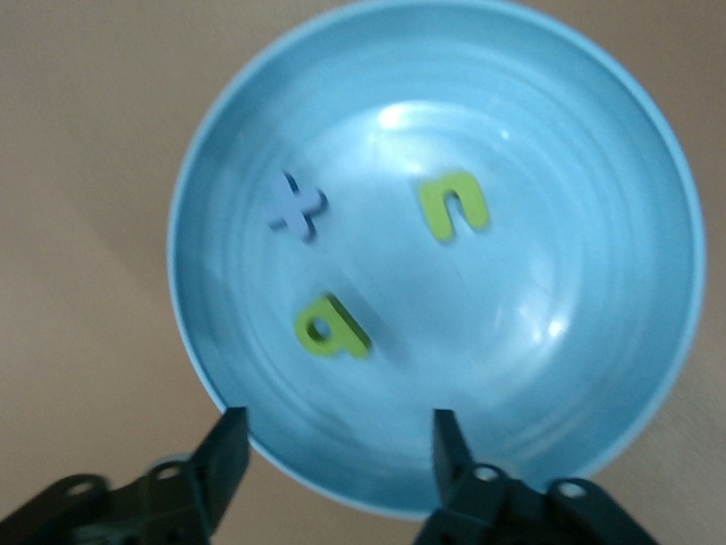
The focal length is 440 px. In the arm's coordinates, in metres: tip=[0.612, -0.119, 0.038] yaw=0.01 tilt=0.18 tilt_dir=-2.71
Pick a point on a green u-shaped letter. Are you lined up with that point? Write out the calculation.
Green u-shaped letter: at (463, 185)
Spot straight below the gripper: (357, 401)
Error right in the image ≈ 0.045 m
Error up in the image ≈ 0.095 m
Image right, in the arm's axes = (cos(yaw), sin(yaw)) = (cos(0.01), sin(0.01)) = (1.000, 0.010)
Image up, in the arm's axes = (-sin(yaw), cos(yaw)) = (-0.010, 1.000)
Move = error right × image right + error up × image up = 0.045 × (1.000, 0.010) + 0.095 × (-0.010, 1.000) = (0.044, 0.095) m
New position = tip + move = (0.612, -0.119) + (0.044, 0.095) = (0.656, -0.024) m
Distance to move = √(0.044² + 0.095²) = 0.105 m
Lined up (within 0.02 m)? 0.105 ≥ 0.02, so no
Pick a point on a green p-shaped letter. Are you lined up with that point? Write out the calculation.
Green p-shaped letter: at (329, 327)
Spot straight below the gripper: (357, 401)
Error right in the image ≈ -0.013 m
Error up in the image ≈ 0.034 m
Image right, in the arm's axes = (cos(yaw), sin(yaw)) = (cos(0.01), sin(0.01)) = (1.000, 0.010)
Image up, in the arm's axes = (-sin(yaw), cos(yaw)) = (-0.010, 1.000)
Move = error right × image right + error up × image up = -0.013 × (1.000, 0.010) + 0.034 × (-0.010, 1.000) = (-0.013, 0.034) m
New position = tip + move = (0.612, -0.119) + (-0.013, 0.034) = (0.599, -0.085) m
Distance to move = √((-0.013)² + 0.034²) = 0.036 m
Lined up (within 0.02 m)? 0.036 ≥ 0.02, so no
